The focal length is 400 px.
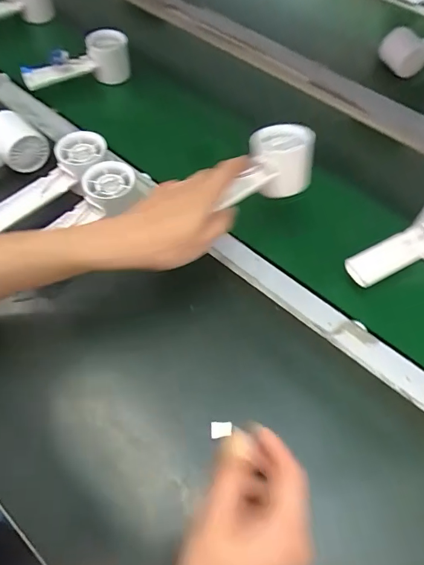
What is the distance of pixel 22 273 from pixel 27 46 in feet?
1.78

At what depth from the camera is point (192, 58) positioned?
0.80m

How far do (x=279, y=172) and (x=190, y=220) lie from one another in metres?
0.12

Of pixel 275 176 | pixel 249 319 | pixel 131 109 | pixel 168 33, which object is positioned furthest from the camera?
pixel 168 33

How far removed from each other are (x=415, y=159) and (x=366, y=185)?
99 mm

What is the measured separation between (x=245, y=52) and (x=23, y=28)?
1.316ft

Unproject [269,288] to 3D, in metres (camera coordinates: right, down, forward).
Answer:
(0.064, 0.006, 0.447)

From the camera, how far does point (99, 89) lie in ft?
2.10

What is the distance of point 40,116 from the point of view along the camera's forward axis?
0.57 meters

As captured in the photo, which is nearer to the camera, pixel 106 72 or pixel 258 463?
pixel 258 463

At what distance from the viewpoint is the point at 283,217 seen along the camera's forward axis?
0.60 m

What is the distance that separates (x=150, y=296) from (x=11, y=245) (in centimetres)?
15.5

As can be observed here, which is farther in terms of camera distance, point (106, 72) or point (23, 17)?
point (23, 17)

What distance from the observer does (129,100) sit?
2.229ft

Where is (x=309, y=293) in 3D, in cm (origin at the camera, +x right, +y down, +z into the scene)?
(10.8, 1.2, 44.6)

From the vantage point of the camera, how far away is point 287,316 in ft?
1.45

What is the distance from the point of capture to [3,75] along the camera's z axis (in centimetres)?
64.3

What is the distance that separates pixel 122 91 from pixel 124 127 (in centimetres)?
7.3

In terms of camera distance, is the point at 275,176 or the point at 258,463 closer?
the point at 258,463

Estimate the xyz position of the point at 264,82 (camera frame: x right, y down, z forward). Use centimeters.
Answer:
(8.8, -33.7, 68.0)

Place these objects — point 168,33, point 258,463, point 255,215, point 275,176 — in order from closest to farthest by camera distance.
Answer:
1. point 258,463
2. point 275,176
3. point 255,215
4. point 168,33

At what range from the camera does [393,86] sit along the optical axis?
2.598 ft

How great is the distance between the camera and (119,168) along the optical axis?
458mm
